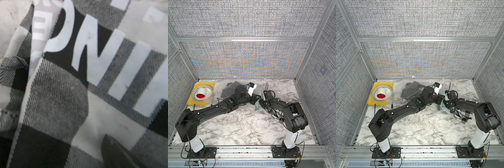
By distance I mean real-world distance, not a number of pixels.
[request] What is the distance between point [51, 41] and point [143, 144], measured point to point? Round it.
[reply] about 8 cm
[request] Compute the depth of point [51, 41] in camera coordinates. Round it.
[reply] about 10 cm
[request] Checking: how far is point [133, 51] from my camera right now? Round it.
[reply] about 11 cm
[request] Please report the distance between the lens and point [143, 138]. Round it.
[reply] about 11 cm
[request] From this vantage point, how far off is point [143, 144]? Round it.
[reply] about 11 cm
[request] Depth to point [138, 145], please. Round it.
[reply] about 11 cm
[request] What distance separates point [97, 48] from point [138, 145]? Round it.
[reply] about 6 cm
